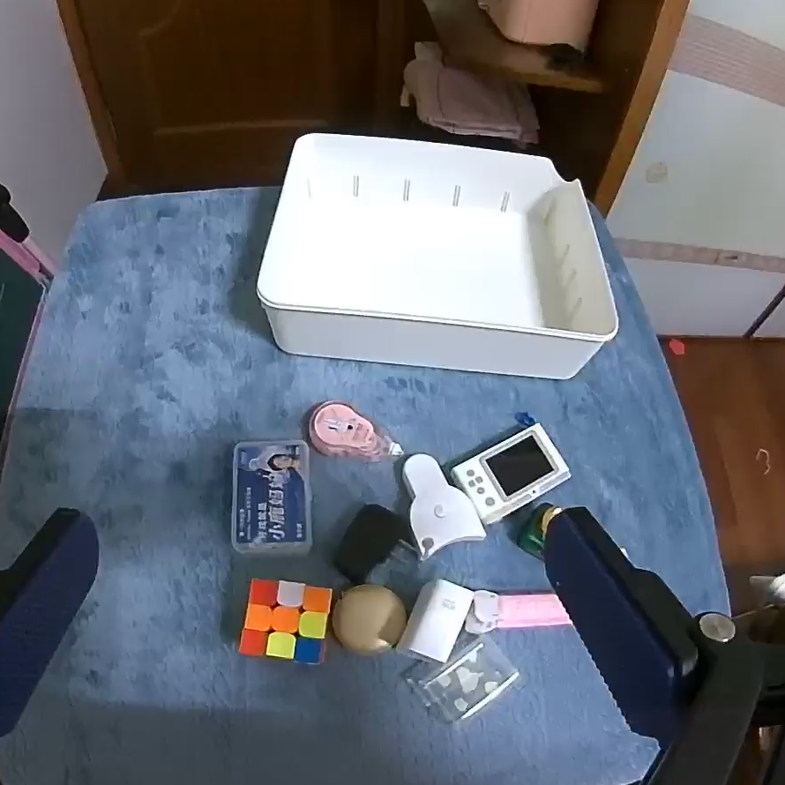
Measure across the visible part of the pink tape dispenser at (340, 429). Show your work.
Actual size ~ 6.4 cm
Opposite edges: (308, 426), (387, 434)
Apparent size = sqrt((387 - 308)**2 + (434 - 426)**2) = 79 px
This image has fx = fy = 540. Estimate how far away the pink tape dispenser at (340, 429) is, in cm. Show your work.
Depth = focal length * actual size / apparent size = 540 * 6.4 / 79 = 43.7 cm
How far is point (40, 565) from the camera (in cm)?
8.2
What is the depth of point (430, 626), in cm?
31.6
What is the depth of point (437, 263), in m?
0.55
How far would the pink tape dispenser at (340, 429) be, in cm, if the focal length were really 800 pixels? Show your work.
Depth = focal length * actual size / apparent size = 800 * 6.4 / 79 = 64.8 cm
